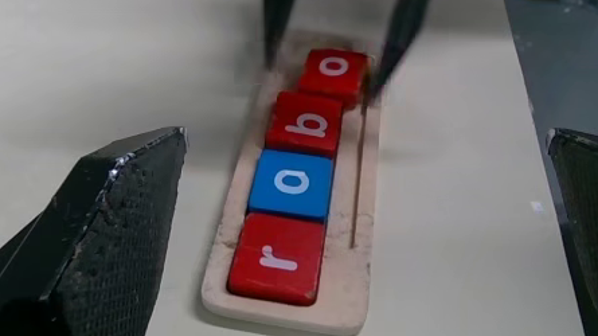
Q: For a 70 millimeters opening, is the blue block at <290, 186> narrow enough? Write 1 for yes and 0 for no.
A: 1
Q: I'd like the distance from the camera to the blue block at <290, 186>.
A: Around 22.9 centimeters.
